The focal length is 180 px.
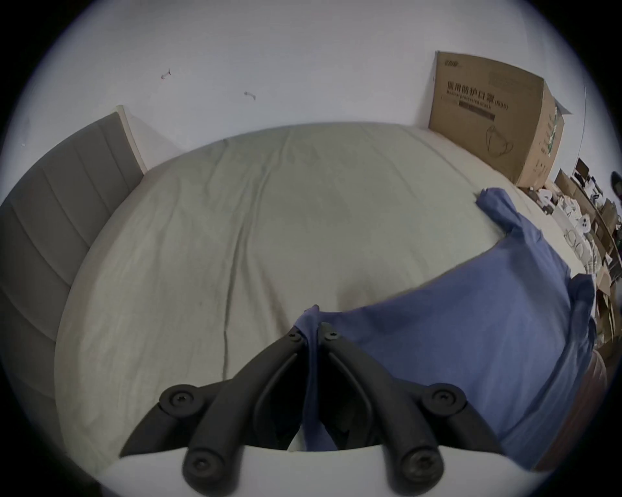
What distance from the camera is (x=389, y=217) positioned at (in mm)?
244

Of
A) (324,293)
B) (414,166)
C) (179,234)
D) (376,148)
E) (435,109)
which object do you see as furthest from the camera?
(435,109)

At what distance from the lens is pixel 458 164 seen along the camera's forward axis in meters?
0.404

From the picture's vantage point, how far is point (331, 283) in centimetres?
18.4

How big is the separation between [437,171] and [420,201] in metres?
0.185

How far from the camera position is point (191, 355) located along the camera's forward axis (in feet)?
0.445

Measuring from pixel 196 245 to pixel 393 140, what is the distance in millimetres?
615

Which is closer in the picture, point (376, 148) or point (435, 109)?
point (376, 148)

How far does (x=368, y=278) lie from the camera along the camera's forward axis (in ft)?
0.608

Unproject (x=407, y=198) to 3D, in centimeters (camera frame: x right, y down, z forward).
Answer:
(16.2, -8.6, 27.5)

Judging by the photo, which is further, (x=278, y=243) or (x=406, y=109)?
(x=406, y=109)

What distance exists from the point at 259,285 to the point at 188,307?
8.8 centimetres

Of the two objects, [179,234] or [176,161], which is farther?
[176,161]

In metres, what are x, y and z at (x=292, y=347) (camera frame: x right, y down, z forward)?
(-0.009, 0.048, 0.082)

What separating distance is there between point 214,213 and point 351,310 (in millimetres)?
255

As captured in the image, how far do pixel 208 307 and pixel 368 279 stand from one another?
172 mm

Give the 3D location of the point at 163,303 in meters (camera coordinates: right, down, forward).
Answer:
(-0.181, 0.066, 0.171)

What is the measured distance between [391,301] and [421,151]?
51.5 cm

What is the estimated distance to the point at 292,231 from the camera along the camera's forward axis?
23.4 cm

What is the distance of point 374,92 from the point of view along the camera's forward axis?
605 millimetres

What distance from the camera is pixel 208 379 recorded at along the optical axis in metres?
0.122

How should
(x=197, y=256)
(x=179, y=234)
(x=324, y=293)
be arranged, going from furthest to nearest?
(x=179, y=234)
(x=197, y=256)
(x=324, y=293)

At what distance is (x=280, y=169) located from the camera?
1.180 feet
